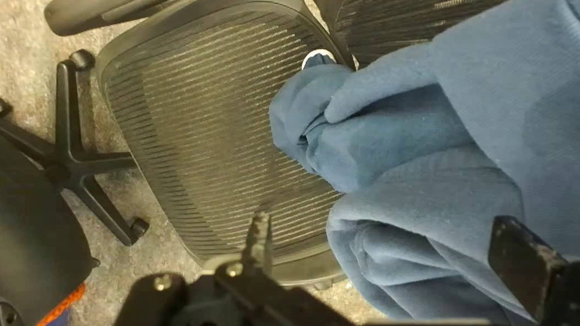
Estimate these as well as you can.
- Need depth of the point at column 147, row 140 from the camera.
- 30 in
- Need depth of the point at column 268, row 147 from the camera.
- 28 in
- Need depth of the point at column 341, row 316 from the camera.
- 3 in
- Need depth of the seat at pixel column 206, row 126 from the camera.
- 29 in
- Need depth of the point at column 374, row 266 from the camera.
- 13 in
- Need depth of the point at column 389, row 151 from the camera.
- 12 in
